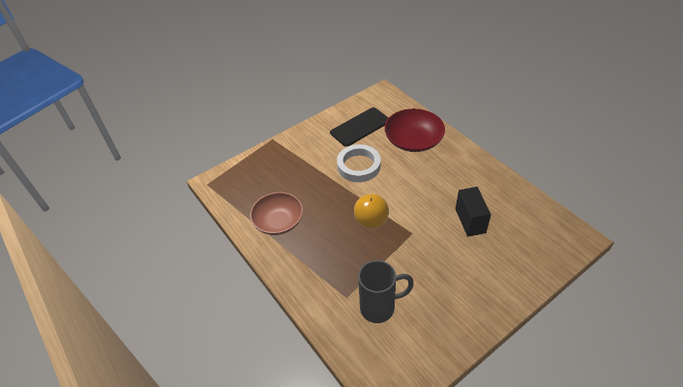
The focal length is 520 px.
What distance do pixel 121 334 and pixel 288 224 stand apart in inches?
42.87

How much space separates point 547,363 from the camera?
1.732 meters

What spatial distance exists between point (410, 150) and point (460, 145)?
0.466 feet

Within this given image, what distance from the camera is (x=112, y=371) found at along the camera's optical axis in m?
1.066

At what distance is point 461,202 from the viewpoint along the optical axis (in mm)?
1105

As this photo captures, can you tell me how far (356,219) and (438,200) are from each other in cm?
20.5

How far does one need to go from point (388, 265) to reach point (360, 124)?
51.9cm

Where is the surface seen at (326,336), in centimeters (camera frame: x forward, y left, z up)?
(97.8, 2.8, -26.8)

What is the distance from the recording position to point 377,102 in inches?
56.02

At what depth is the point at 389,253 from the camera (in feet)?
3.581

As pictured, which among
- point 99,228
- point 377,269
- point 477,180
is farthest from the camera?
point 99,228

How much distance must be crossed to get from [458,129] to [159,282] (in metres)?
1.513

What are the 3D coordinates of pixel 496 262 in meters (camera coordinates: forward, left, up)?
(1.064, -0.321, -0.142)

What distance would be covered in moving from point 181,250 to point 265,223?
1.086 m

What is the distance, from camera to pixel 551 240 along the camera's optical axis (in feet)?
3.585

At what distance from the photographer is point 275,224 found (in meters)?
1.153

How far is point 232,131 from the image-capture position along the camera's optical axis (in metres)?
2.582

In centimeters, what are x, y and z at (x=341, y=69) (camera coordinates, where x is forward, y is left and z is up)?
(287.9, 0.2, 69.5)

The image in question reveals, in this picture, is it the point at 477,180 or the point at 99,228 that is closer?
the point at 477,180

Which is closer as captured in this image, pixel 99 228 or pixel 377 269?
pixel 377 269

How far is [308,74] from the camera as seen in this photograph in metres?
2.864

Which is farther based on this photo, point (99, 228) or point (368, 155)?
point (99, 228)

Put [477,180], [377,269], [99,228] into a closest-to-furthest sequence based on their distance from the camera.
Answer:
[377,269], [477,180], [99,228]
